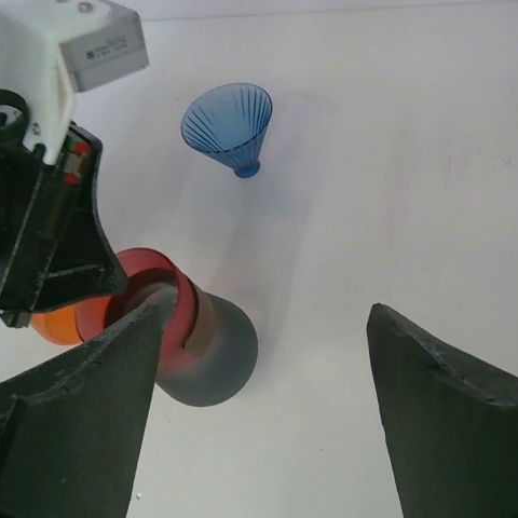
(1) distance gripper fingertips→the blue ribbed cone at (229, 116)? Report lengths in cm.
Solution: approx. 38.6 cm
